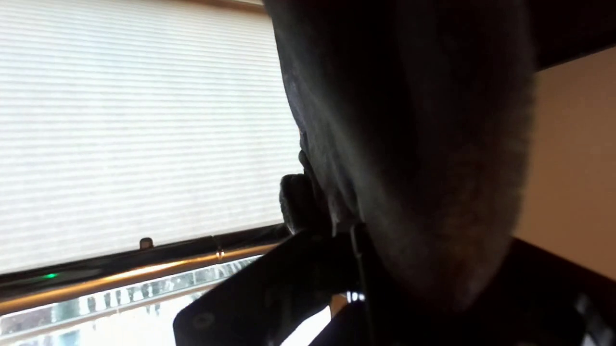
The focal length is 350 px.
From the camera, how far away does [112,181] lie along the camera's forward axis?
1033 millimetres

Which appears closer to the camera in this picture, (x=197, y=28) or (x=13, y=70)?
(x=13, y=70)

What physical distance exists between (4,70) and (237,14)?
0.769m

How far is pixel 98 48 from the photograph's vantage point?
110.2 centimetres

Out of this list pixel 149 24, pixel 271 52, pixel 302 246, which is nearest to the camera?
pixel 302 246

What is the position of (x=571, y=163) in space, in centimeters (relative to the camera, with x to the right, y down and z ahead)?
(107.6, -4.5, 146.0)

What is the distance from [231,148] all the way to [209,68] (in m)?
0.302

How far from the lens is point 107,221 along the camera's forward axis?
3.299ft

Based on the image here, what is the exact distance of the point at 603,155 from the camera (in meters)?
1.393

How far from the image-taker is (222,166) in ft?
3.960

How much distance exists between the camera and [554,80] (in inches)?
58.06

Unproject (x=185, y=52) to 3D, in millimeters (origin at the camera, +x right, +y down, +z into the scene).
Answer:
(-440, -429, 1238)

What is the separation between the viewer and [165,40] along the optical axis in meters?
1.215

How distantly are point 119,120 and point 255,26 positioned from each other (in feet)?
2.110

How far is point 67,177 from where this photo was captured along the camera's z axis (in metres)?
0.980

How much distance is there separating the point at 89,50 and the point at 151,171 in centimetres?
41.7

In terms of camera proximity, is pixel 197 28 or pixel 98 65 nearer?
pixel 98 65

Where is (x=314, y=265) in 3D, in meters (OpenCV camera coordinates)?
(0.001, 0.029, 0.113)

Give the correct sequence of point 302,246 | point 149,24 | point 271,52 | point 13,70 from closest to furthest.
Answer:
point 302,246 < point 13,70 < point 149,24 < point 271,52

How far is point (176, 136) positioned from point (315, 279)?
1.135 meters

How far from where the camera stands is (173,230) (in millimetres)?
1089

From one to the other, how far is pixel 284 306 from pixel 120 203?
3.540 ft
